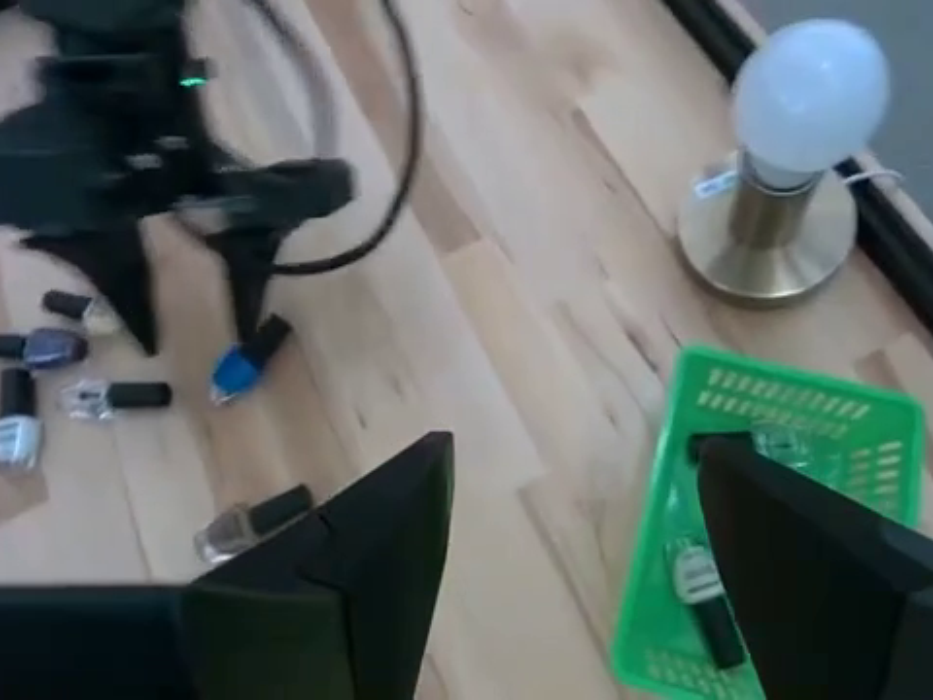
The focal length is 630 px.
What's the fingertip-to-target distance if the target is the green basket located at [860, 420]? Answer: 254 mm
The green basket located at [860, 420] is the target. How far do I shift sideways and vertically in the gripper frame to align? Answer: 157 mm to the right; 84 mm down
